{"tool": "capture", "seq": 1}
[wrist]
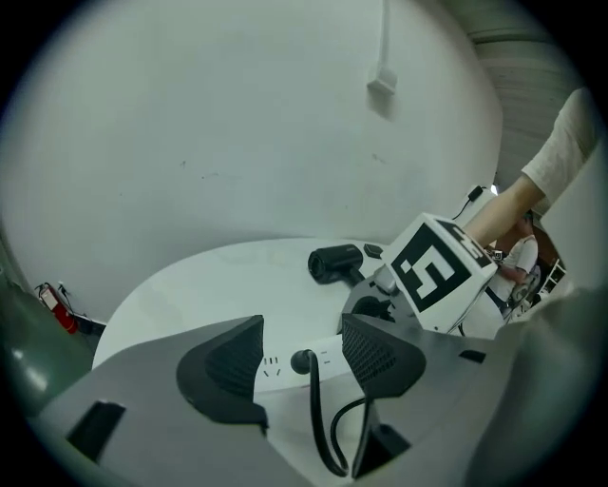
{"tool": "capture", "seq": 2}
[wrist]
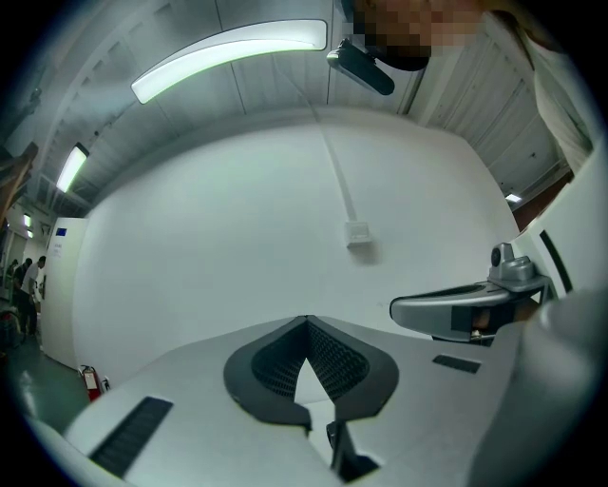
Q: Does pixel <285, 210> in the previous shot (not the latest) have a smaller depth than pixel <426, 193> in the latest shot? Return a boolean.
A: true
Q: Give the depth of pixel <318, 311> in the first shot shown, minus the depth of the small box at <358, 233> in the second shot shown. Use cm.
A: -24.4 centimetres
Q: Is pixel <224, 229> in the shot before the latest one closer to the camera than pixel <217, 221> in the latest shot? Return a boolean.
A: true
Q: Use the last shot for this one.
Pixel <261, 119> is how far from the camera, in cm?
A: 86.1 centimetres
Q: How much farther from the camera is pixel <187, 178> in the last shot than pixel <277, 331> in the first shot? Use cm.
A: 48.1 centimetres
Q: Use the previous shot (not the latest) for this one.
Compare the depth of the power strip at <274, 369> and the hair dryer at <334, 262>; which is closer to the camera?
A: the power strip
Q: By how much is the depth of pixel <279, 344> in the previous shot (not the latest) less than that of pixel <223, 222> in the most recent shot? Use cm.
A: 38.7 centimetres
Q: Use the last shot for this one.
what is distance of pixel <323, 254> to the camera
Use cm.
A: 51.4 centimetres
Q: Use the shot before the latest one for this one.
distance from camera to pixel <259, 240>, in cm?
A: 45.6 centimetres
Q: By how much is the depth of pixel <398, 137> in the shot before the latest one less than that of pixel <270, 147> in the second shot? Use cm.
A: 33.5 centimetres
